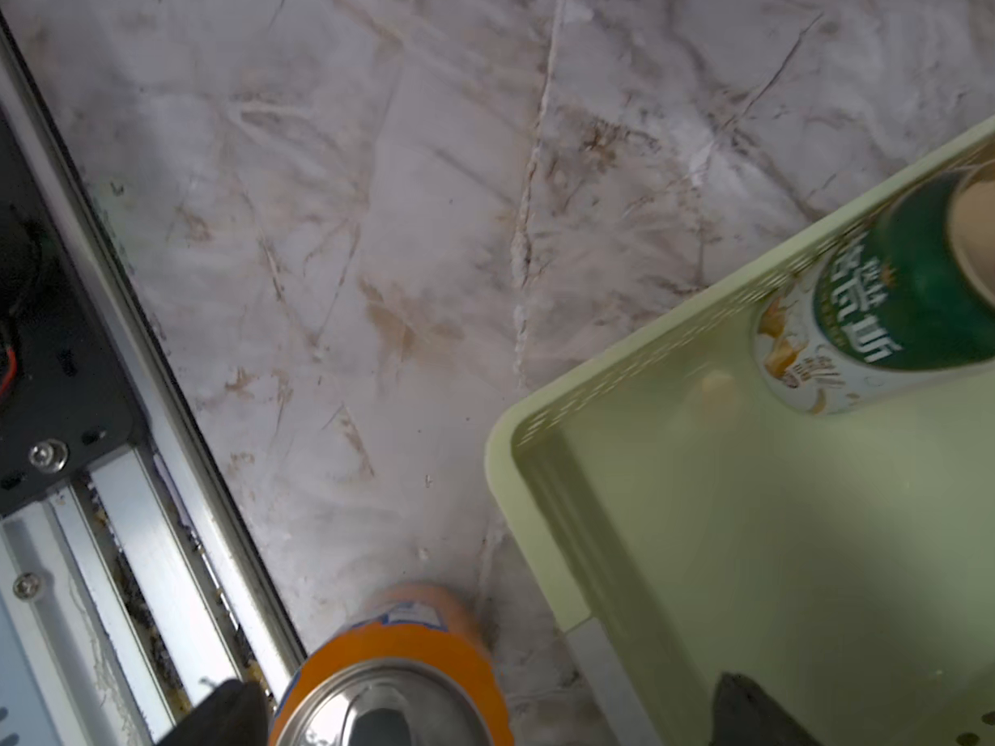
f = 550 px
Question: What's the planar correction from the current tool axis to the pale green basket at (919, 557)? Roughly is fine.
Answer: 21cm to the right, then 9cm down

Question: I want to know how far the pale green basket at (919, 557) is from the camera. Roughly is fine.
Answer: 26cm

